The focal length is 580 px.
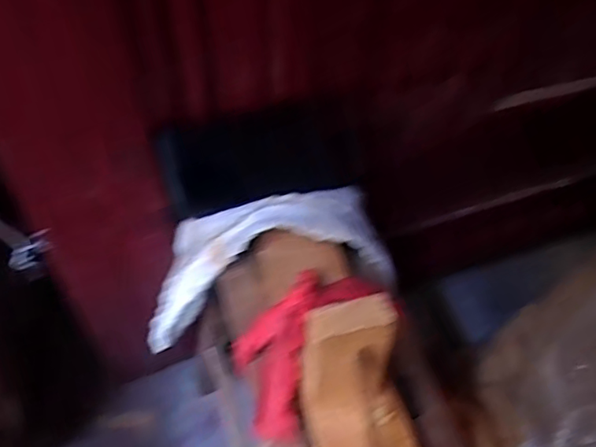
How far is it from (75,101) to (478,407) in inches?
19.47

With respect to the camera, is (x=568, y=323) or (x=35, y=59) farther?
(x=568, y=323)

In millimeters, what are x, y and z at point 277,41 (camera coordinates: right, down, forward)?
(-16, -143, 456)

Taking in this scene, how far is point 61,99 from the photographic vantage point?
417 mm

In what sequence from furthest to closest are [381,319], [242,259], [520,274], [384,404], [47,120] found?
[520,274] > [242,259] > [47,120] > [384,404] > [381,319]

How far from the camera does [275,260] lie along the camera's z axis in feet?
1.489

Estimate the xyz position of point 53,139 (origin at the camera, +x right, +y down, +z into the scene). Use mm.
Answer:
(-182, -62, 436)

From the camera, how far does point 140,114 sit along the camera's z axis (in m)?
0.445

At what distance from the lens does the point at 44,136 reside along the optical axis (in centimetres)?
43.2

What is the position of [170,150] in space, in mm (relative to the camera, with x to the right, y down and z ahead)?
(-106, -60, 483)

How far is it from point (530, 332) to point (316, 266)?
0.329m

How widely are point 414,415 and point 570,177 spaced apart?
540 mm

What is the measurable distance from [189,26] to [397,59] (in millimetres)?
210

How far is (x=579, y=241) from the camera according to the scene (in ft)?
2.713

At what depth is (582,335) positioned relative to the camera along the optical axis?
61.8 cm

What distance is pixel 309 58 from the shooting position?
47.3cm

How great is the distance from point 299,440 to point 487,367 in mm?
341

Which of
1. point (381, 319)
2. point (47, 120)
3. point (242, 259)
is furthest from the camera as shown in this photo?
point (242, 259)

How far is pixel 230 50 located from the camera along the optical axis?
452 millimetres

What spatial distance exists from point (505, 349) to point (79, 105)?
1.656 ft

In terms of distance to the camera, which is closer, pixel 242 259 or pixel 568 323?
pixel 242 259

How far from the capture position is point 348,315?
309 mm

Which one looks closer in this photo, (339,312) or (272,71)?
(339,312)
